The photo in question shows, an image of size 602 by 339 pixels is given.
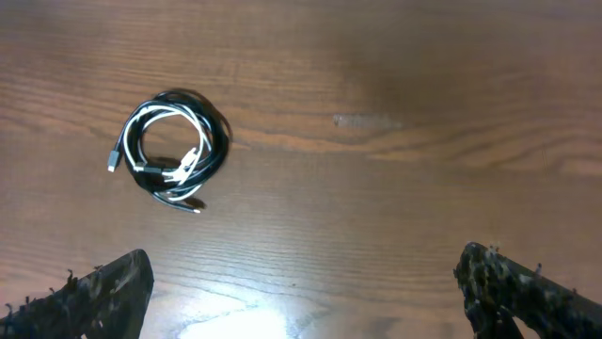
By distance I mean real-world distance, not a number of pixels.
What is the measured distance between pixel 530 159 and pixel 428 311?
0.700 ft

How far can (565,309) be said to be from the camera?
2.54 inches

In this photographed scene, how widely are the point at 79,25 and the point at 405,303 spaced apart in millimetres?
541

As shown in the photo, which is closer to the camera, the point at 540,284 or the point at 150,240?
the point at 540,284

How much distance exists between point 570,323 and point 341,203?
299mm

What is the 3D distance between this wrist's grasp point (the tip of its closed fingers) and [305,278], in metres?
0.275

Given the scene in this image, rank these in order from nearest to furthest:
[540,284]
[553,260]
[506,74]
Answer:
[540,284] < [553,260] < [506,74]

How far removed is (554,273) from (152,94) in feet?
1.712

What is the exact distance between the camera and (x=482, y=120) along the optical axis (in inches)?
14.34

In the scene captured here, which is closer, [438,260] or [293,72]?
[438,260]

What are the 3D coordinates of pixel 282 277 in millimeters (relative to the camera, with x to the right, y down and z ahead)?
(-18, 127, 355)

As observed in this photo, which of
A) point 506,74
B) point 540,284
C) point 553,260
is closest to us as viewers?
point 540,284

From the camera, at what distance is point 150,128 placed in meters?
0.382

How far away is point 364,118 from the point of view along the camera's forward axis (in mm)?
371

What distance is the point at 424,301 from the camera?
34.4 centimetres

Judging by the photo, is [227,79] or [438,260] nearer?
[438,260]

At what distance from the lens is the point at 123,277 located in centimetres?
7.6

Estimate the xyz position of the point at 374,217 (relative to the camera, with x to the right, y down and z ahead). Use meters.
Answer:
(0.090, 0.057, 0.357)

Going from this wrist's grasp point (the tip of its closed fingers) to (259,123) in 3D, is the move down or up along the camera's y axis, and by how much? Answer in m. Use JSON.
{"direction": "up", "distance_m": 0.089}

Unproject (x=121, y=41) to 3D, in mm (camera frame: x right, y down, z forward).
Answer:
(-232, -165, 398)

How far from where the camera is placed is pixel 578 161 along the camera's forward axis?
0.353m

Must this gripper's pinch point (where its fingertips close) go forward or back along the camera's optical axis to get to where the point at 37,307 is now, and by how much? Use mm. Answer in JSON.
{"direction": "back", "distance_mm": 35}

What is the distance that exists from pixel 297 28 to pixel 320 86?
0.082 m

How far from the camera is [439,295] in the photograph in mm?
344

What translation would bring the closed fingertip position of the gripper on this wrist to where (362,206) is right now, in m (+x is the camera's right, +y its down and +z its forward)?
(0.076, 0.011, 0.265)

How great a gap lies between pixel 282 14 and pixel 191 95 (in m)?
0.156

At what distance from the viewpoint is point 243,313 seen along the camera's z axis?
352mm
